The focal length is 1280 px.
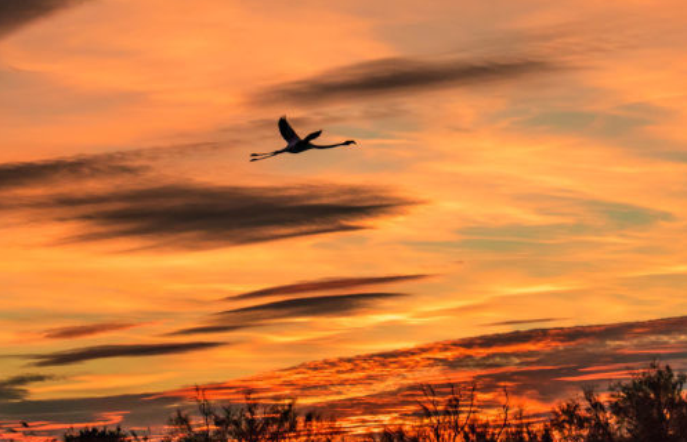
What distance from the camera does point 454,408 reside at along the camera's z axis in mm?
48600

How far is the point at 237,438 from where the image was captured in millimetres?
49508

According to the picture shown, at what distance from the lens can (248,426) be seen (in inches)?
1950

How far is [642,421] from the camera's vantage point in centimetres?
4419

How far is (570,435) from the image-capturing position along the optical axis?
46.1 metres

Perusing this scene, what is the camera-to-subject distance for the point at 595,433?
45485mm

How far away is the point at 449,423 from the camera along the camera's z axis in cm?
4811

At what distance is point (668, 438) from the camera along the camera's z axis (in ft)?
142

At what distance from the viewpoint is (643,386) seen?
47019mm
